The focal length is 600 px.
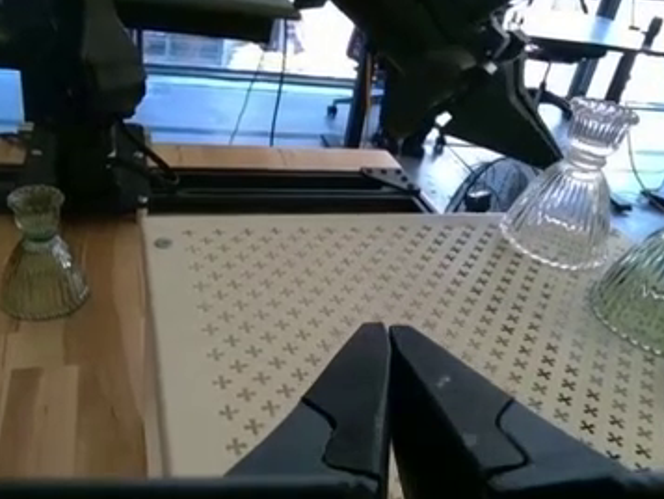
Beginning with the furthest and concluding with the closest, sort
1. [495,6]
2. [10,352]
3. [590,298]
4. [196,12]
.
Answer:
[196,12]
[10,352]
[495,6]
[590,298]

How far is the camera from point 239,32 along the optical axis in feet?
3.080

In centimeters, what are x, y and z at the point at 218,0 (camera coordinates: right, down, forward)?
(-17.2, -37.6, 90.9)

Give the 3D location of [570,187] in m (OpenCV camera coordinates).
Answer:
(0.140, -0.037, 0.353)

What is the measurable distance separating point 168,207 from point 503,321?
42.8 centimetres

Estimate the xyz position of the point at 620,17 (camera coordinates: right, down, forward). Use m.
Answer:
(1.947, -1.564, 4.012)

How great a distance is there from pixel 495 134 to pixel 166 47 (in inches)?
134.33

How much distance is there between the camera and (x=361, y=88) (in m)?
2.586

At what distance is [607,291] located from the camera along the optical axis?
0.323 m

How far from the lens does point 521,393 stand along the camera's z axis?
26.0 cm

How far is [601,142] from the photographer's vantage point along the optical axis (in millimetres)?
337

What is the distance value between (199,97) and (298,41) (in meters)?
0.707

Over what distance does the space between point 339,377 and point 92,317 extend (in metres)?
0.445

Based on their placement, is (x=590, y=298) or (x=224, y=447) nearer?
(x=224, y=447)

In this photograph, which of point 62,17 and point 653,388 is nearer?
point 653,388

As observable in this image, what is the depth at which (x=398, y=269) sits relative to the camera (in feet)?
1.082

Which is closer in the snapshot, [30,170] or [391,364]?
[391,364]

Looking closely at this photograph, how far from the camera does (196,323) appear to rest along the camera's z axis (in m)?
0.264

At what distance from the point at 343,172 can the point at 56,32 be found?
1.175ft

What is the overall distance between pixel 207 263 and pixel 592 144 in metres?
0.224

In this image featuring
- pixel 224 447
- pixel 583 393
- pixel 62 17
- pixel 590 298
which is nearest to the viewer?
pixel 224 447

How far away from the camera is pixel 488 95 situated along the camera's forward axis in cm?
38.1

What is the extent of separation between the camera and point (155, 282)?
284mm
